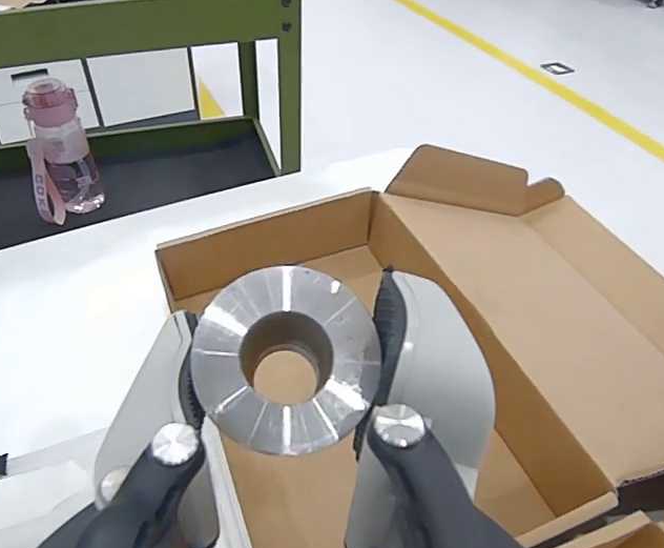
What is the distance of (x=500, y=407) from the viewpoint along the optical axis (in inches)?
14.51

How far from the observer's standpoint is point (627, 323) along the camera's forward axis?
1.553 feet

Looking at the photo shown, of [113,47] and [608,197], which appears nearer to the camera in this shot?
[113,47]

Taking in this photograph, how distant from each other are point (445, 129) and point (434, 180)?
1501 mm

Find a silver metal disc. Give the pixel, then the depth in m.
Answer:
[279, 438], 0.101 m

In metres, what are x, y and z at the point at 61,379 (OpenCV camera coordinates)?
(-0.235, 0.090, 0.413)

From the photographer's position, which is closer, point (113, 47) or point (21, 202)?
point (113, 47)

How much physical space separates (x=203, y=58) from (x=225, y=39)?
208.2 centimetres

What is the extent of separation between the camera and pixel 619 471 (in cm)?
29.4

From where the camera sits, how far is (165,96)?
192.2 cm

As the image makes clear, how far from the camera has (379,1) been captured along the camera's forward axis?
2914 millimetres

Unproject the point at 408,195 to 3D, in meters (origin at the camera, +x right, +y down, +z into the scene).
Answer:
(0.070, -0.075, 0.494)

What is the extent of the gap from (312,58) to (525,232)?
2048mm

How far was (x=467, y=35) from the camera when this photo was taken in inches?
101.52

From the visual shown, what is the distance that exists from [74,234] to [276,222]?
0.247 metres

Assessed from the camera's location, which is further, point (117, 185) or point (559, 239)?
point (117, 185)

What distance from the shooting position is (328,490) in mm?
345

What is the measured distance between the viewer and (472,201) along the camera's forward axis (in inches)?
21.22
